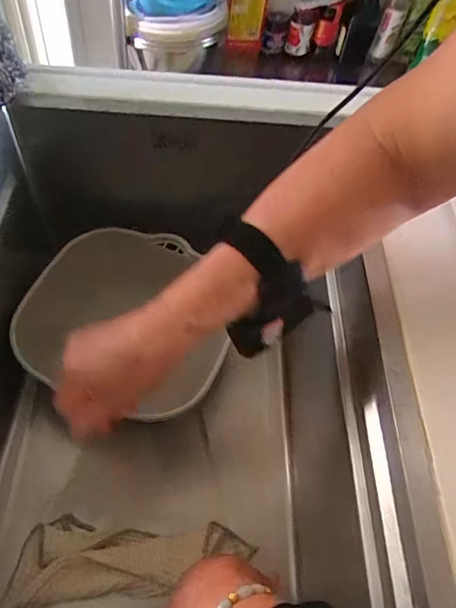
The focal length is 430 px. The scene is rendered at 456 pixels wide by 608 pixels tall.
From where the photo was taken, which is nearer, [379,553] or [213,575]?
[213,575]

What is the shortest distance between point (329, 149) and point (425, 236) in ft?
0.352

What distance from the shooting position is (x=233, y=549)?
16.21 inches

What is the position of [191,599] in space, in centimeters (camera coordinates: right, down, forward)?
(-2.0, 16.8, 21.7)

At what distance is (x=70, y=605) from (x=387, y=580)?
29.5cm

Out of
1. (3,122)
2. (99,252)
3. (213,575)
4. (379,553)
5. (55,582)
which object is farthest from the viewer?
(99,252)

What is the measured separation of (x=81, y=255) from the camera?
546 millimetres

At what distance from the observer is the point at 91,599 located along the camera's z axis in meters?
0.365

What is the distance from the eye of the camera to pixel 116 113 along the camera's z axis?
0.491 m

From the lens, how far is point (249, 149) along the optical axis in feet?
1.742

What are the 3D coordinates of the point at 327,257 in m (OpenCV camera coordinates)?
(0.069, -0.030, 0.332)

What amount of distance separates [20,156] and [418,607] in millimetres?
562

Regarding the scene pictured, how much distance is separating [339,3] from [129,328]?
143.2cm

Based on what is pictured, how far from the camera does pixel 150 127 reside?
19.77 inches

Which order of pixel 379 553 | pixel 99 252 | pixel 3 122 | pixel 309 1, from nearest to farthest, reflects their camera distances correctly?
1. pixel 379 553
2. pixel 3 122
3. pixel 99 252
4. pixel 309 1

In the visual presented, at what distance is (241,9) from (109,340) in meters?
1.366

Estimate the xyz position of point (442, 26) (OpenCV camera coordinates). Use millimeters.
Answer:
(582, -755, 1438)

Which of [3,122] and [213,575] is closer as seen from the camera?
[213,575]

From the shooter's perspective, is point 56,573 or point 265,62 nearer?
point 56,573

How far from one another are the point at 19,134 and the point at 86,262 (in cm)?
15.9

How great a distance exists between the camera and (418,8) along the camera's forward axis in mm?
1458

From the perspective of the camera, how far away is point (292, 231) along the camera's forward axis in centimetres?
31.7

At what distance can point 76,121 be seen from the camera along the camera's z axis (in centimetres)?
49.1
